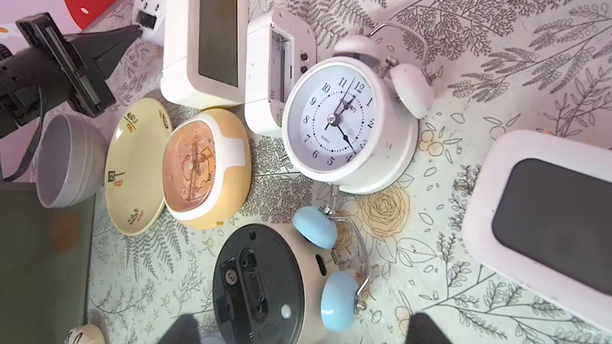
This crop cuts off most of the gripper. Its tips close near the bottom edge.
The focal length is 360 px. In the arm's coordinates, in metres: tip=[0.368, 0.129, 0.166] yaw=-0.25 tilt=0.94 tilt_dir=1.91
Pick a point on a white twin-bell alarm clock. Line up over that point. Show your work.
White twin-bell alarm clock: pixel (360, 101)
Going straight down, the gripper lands at: (461, 285)
Error right in the picture: about -0.038 m
Error up in the picture: about 0.103 m
Picture right, in the arm's axes = (cos(yaw), sin(yaw)) = (cos(-0.25), sin(-0.25)) = (0.969, -0.247)
Picture up, in the arm's axes = (-sin(yaw), cos(yaw)) = (0.247, 0.969)
Move = error right * picture right + error up * picture up = -0.038 * (0.969, -0.247) + 0.103 * (0.247, 0.969) = (-0.011, 0.109) m
Target = tip + move = (0.368, 0.129) + (-0.011, 0.109) = (0.357, 0.238) m
Length of the move = sqrt((-0.011)^2 + 0.109^2) = 0.110 m
Lined up before moving (within 0.02 m)? 0.110 >= 0.02, so no
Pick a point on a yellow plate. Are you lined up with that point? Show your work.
Yellow plate: pixel (136, 202)
Going straight down, the gripper lands at: (461, 285)
Error right in the picture: about -0.371 m
Error up in the picture: about 0.064 m
Picture right, in the arm's axes = (cos(yaw), sin(yaw)) = (cos(-0.25), sin(-0.25)) = (0.969, -0.247)
Picture up, in the arm's axes = (-sin(yaw), cos(yaw)) = (0.247, 0.969)
Move = error right * picture right + error up * picture up = -0.371 * (0.969, -0.247) + 0.064 * (0.247, 0.969) = (-0.344, 0.154) m
Target = tip + move = (0.368, 0.129) + (-0.344, 0.154) = (0.024, 0.283) m
Length of the move = sqrt((-0.344)^2 + 0.154^2) = 0.377 m
Lined up (within 0.02 m)? 0.377 >= 0.02, so no
